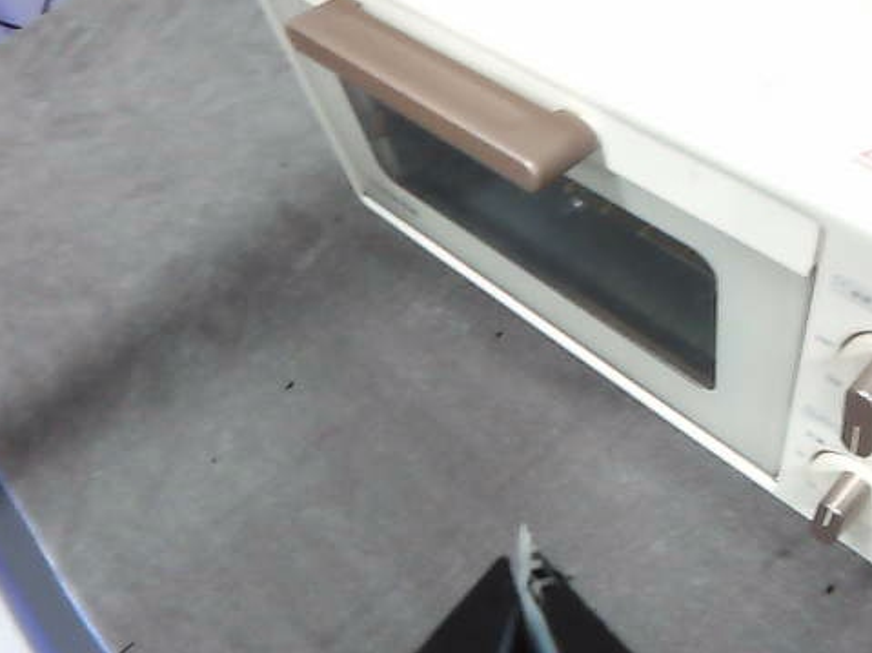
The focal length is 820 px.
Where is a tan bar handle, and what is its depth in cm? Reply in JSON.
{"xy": [523, 140], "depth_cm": 25.8}
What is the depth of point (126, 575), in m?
0.426
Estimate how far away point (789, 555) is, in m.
0.370
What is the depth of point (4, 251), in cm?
56.5
